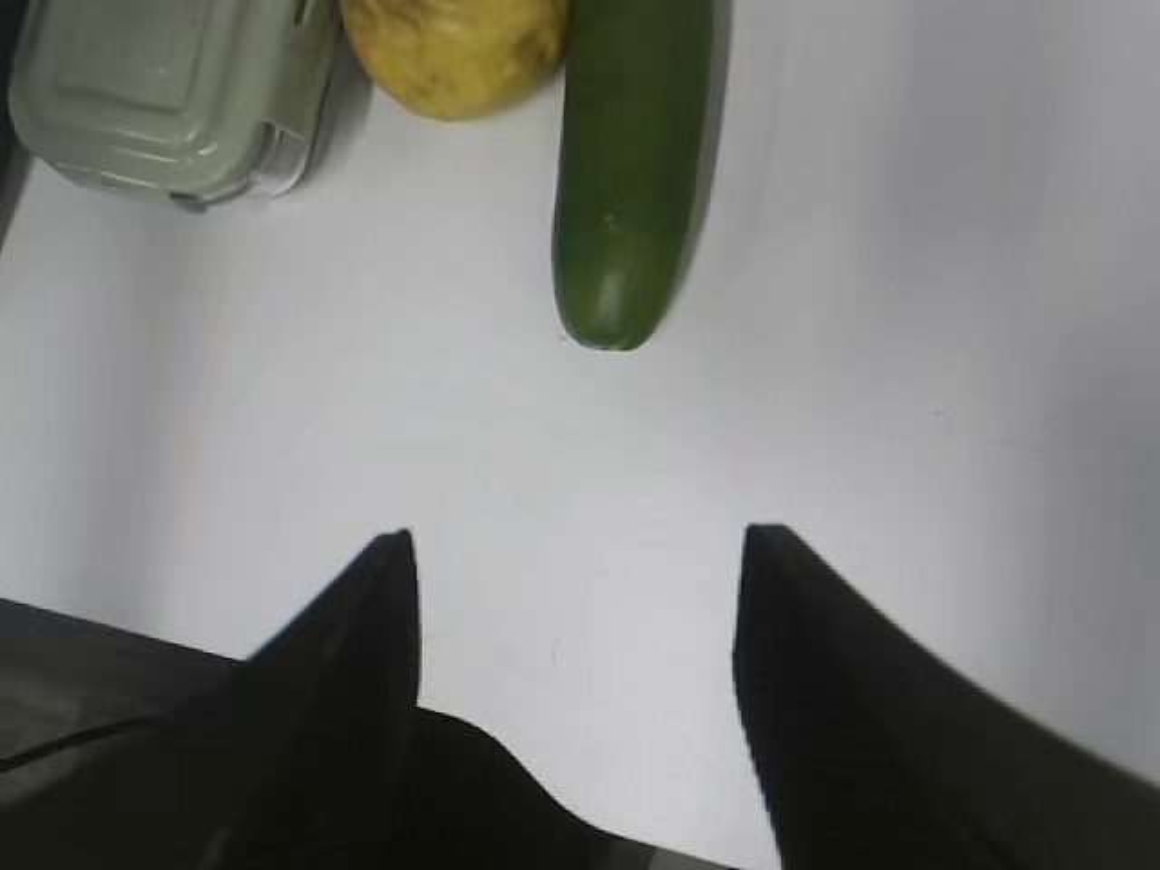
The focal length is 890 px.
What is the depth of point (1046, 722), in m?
0.271
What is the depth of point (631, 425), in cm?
30.6
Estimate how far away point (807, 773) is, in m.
0.092
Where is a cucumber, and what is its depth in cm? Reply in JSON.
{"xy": [629, 164], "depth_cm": 27.0}
